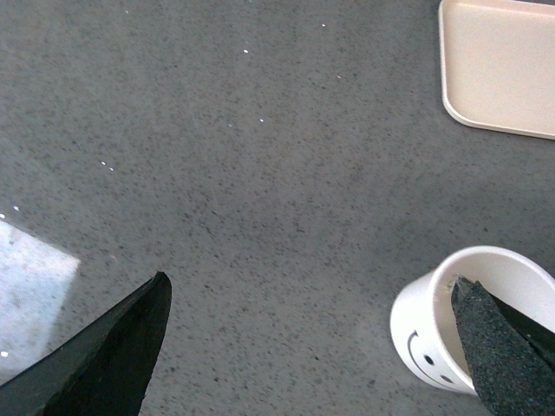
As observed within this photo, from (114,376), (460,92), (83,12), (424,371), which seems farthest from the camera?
(83,12)

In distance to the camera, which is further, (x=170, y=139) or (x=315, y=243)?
(x=170, y=139)

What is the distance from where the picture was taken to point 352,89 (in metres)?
0.385

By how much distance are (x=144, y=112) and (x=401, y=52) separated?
0.305m

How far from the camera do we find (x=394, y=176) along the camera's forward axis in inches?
13.47

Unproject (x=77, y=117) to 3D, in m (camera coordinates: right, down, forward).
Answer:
(-0.205, -0.099, 0.353)

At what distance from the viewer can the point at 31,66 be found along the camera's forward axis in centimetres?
38.0

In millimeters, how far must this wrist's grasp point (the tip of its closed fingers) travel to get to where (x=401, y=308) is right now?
186

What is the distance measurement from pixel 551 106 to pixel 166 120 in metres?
0.425

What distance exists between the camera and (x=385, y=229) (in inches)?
12.60

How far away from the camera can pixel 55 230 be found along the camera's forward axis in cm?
30.2

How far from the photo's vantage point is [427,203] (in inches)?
13.11

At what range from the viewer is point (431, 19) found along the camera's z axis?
0.441 meters

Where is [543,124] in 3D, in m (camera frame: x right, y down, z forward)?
(0.293, -0.098, 0.376)

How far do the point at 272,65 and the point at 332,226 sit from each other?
0.671 ft

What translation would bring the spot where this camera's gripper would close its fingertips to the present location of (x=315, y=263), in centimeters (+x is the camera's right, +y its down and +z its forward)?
(2.5, 2.3, 20.2)

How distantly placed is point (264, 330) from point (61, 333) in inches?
6.29

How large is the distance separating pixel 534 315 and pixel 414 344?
8.0 cm

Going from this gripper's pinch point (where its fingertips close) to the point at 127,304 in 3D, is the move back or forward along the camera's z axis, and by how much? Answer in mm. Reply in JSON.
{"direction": "back", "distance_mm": 19}

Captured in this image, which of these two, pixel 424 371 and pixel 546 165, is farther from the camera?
pixel 546 165

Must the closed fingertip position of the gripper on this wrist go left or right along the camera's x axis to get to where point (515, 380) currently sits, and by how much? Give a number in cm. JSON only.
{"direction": "right", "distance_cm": 4.4}

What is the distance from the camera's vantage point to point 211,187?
0.326 m

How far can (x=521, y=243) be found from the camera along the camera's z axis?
32.5cm

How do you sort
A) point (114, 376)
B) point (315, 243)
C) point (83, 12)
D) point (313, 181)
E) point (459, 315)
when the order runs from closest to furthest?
point (114, 376), point (459, 315), point (315, 243), point (313, 181), point (83, 12)

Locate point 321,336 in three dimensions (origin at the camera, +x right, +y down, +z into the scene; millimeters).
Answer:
(36, 101, 281)

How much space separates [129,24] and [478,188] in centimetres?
43.5
